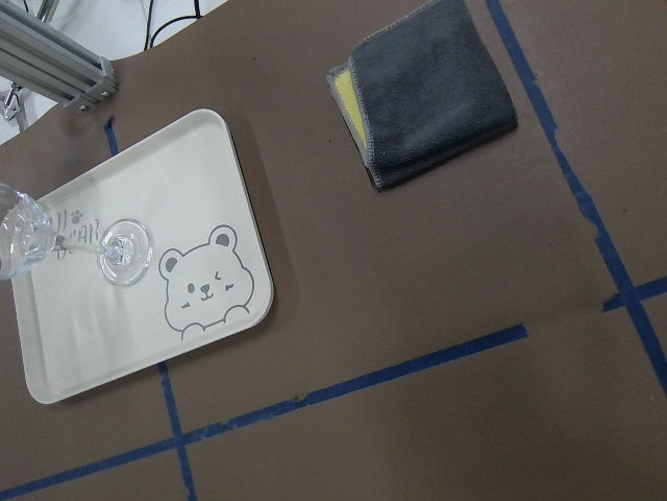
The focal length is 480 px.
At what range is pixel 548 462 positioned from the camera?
1.101 feet

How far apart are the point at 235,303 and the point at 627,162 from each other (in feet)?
1.102

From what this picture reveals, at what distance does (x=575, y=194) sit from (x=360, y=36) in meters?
0.232

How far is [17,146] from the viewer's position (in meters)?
0.585

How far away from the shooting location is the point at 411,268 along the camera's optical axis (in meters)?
0.390

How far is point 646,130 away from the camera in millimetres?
342

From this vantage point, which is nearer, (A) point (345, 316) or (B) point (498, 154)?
(B) point (498, 154)

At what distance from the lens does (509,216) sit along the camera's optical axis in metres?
0.368

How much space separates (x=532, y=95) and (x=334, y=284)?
0.714 ft

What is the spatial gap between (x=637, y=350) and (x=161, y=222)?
424 mm

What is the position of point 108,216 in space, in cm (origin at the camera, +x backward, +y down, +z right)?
(-51.3, -3.4, -24.1)

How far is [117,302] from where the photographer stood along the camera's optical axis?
1.621ft

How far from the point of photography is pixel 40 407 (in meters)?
0.516

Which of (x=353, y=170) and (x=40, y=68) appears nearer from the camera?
(x=353, y=170)

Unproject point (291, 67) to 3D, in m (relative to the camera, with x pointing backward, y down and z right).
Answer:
(-0.458, -0.172, -0.041)

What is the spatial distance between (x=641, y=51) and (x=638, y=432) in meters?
0.269

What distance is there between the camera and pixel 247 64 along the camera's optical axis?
47.7cm

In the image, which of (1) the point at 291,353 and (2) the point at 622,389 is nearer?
(2) the point at 622,389

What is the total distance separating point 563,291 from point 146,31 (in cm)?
59.7

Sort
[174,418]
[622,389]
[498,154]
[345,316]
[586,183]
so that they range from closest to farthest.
1. [622,389]
2. [586,183]
3. [498,154]
4. [345,316]
5. [174,418]

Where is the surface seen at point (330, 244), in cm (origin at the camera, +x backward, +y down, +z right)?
(-41.8, -0.4, -0.3)

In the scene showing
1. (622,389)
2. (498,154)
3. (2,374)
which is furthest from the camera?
(2,374)

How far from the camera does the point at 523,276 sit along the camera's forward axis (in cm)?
35.8
